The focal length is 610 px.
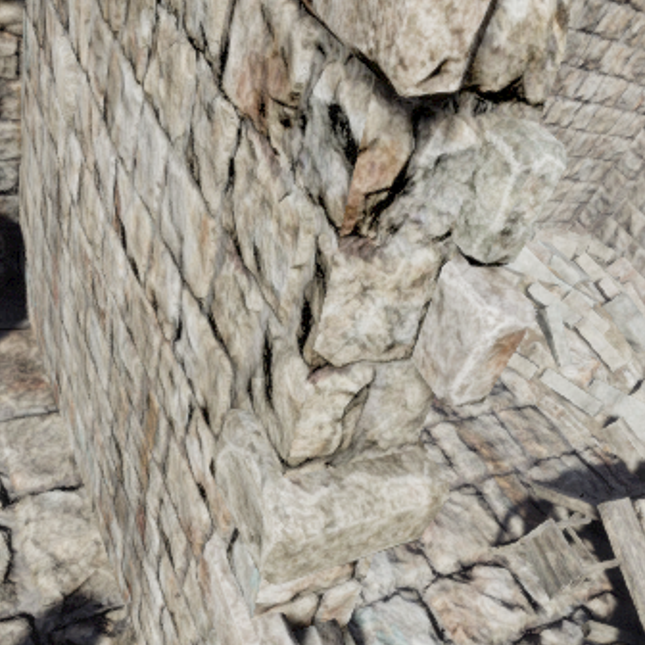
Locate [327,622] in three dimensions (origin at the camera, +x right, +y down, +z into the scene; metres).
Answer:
(0.03, 1.49, 2.87)

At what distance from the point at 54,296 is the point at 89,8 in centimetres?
236

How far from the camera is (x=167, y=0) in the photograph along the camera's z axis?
2626mm

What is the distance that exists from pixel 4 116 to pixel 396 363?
5.00 metres

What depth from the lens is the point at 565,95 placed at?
30.0 ft

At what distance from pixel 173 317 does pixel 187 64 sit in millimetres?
1048

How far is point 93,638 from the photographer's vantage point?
14.4ft

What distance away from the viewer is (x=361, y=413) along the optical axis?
2164 mm

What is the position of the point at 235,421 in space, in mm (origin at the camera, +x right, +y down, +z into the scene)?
(-322, 381, 2284)

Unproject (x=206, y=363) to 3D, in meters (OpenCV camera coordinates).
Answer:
(-0.49, 0.19, 2.63)

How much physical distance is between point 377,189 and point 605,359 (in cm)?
811

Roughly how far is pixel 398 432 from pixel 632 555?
483 centimetres

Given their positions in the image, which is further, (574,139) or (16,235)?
(574,139)

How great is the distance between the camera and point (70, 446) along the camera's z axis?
18.2 ft

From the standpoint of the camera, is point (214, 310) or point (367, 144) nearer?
point (367, 144)

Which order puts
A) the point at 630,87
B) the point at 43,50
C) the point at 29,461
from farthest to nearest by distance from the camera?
the point at 630,87 > the point at 29,461 > the point at 43,50

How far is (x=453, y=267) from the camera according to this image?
1959 mm

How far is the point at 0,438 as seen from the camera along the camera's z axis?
5.44 m

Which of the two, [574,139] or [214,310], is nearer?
[214,310]

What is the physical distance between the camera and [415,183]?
1753mm

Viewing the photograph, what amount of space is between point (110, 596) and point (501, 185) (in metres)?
4.41

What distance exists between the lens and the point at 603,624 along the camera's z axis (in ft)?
18.7

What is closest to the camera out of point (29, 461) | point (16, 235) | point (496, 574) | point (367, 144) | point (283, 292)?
point (367, 144)
